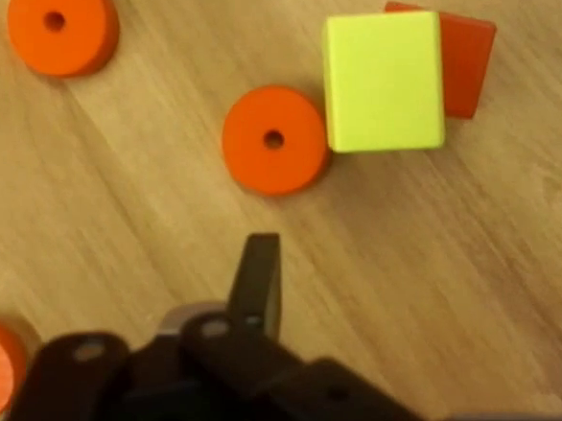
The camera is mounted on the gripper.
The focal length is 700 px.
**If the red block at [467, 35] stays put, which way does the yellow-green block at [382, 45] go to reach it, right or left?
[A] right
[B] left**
[A] right

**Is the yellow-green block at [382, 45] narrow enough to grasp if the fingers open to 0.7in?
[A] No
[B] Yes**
[A] No

